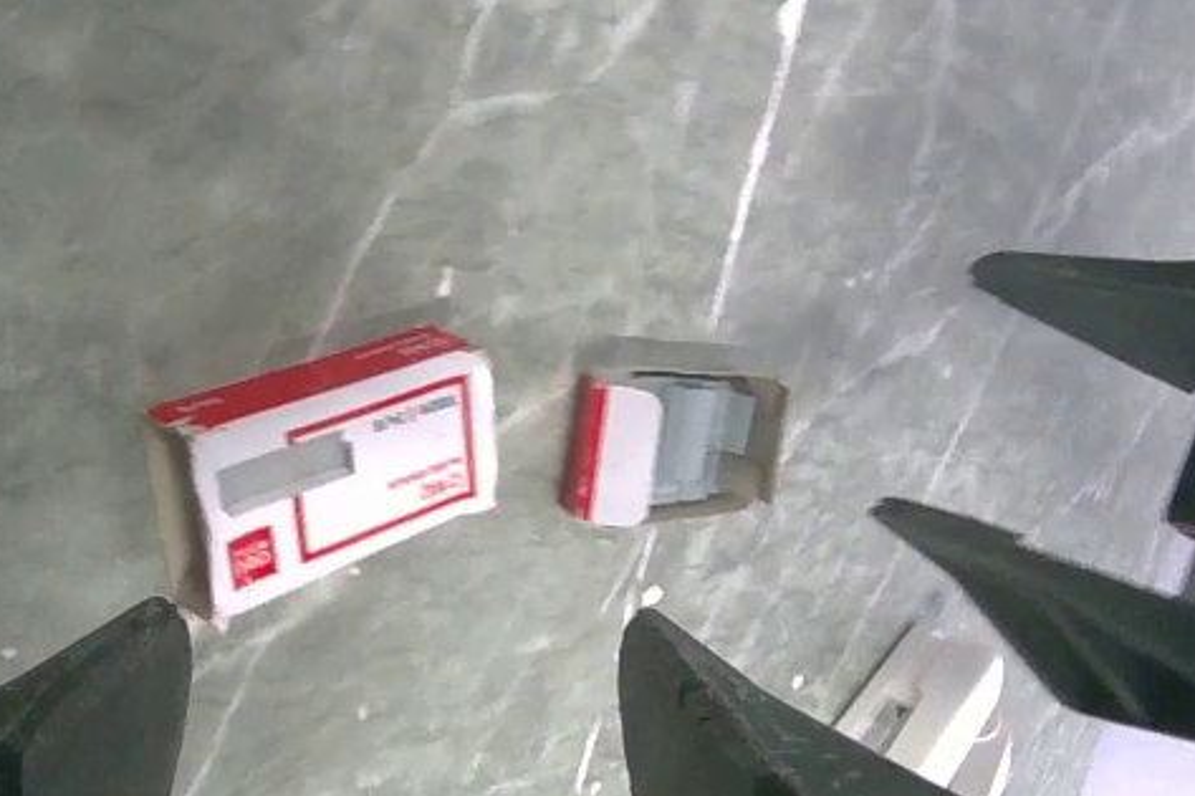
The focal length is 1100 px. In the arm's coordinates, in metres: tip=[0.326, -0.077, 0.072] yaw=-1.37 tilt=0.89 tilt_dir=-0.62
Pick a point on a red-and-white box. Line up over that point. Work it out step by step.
Red-and-white box: pixel (324, 456)
Spot straight below the gripper: (183, 503)
Offset right in the image ≈ 0.026 m
Offset up in the image ≈ 0.004 m
Image right, in the arm's axes = (cos(yaw), sin(yaw)) = (cos(-1.37), sin(-1.37)) = (0.199, -0.980)
Image up, in the arm's axes = (-sin(yaw), cos(yaw)) = (0.980, 0.199)
Move = offset right × image right + offset up × image up = 0.026 × (0.199, -0.980) + 0.004 × (0.980, 0.199) = (0.009, -0.025) m
Goal = tip + move = (0.326, -0.077) + (0.009, -0.025) = (0.335, -0.102) m
Distance to move = √(0.009² + (-0.025)²) = 0.027 m
Lined up before the move (within 0.02 m)? 0.027 ≥ 0.02, so no
